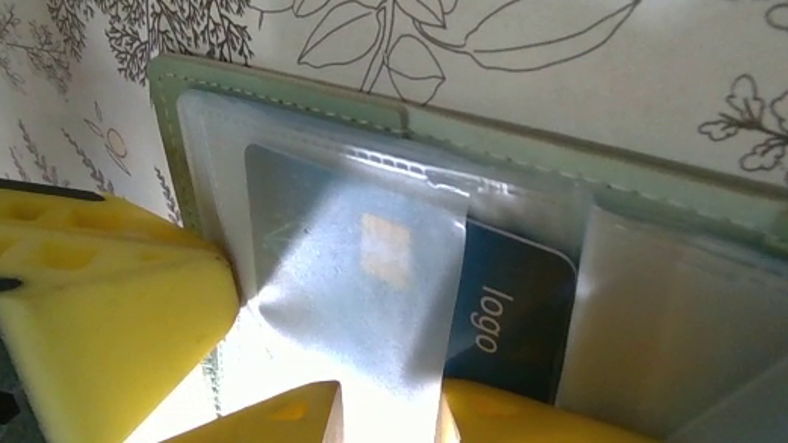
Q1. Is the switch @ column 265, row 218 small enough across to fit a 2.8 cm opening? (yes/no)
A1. No switch visible.

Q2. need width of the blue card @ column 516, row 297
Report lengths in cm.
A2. 1.6 cm.

